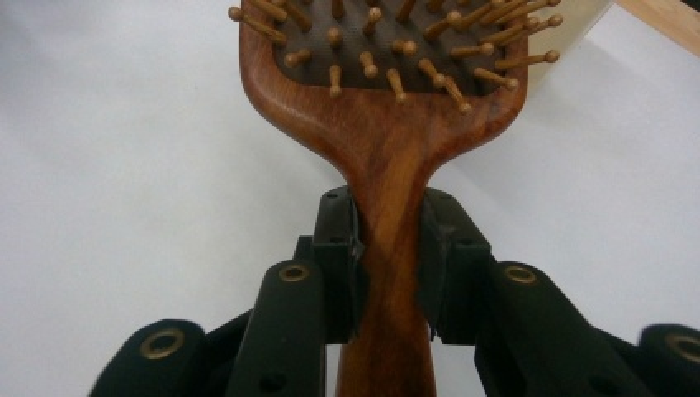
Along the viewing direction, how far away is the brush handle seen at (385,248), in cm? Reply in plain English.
From where the picture was taken, the brush handle seen at (385,248) is about 8.0 cm away.

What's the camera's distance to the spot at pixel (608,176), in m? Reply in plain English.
Looking through the camera, the spot at pixel (608,176) is about 0.238 m away.

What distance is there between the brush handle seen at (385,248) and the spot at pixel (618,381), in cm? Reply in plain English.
The distance of the brush handle seen at (385,248) from the spot at pixel (618,381) is about 4.5 cm.

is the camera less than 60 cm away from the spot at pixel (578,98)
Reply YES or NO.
YES

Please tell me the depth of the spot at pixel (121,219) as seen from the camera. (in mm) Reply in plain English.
From the viewpoint of this photo, the spot at pixel (121,219) is 192 mm away.

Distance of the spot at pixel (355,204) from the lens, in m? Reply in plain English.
The camera is separated from the spot at pixel (355,204) by 0.081 m.

